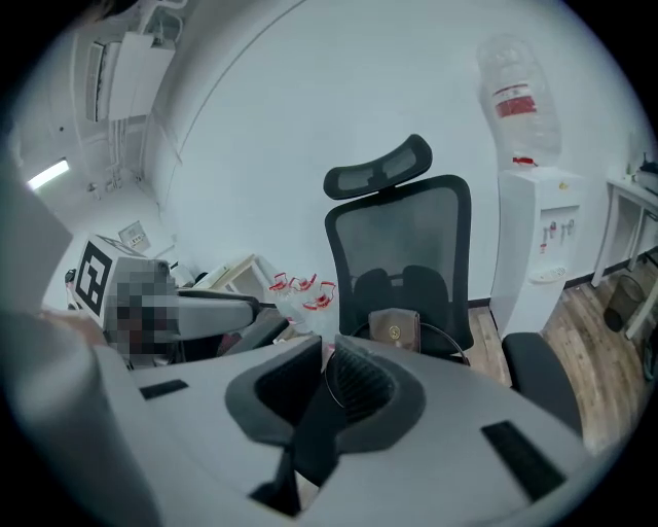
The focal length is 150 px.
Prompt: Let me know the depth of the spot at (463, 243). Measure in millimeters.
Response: 361 mm.

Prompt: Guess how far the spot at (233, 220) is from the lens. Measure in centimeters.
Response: 121.4 cm.

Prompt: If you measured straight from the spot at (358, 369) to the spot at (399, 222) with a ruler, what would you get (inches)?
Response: 19.6 in.

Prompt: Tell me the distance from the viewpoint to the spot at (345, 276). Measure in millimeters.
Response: 592 mm.

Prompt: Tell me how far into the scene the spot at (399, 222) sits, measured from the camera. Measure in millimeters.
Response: 486 mm.

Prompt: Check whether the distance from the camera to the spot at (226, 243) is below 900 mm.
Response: No.

